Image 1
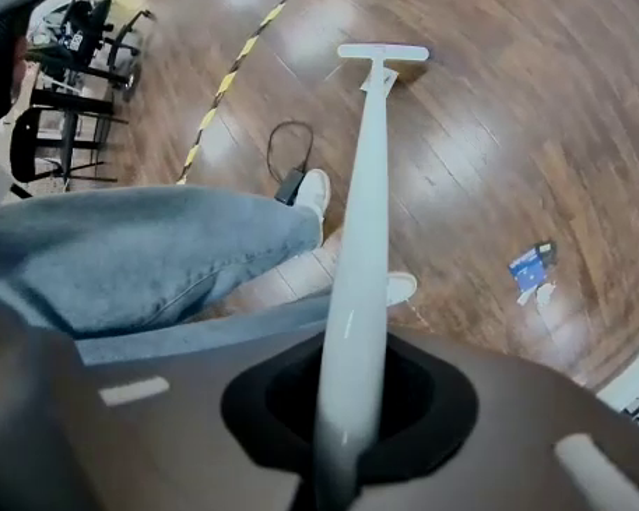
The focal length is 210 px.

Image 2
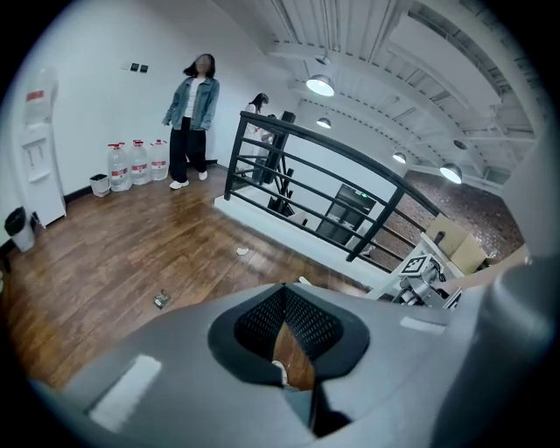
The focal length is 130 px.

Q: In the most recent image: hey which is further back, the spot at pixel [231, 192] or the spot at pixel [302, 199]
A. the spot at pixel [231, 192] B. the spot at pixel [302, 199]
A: B
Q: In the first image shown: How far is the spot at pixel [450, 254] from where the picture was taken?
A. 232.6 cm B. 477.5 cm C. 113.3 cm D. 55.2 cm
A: D
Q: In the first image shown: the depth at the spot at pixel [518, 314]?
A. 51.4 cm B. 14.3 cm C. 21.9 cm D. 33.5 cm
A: A
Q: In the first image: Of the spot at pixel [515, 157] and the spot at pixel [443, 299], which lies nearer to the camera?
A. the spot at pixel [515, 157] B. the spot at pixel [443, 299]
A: A
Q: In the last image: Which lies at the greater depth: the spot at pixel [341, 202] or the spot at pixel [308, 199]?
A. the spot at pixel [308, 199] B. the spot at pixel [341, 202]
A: A
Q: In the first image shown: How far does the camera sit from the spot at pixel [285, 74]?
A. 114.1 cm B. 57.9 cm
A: B
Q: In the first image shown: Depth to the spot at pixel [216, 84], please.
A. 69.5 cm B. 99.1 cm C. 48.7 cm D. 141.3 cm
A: A
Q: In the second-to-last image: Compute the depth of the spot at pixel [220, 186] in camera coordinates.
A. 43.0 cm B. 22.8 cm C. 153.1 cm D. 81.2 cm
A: D
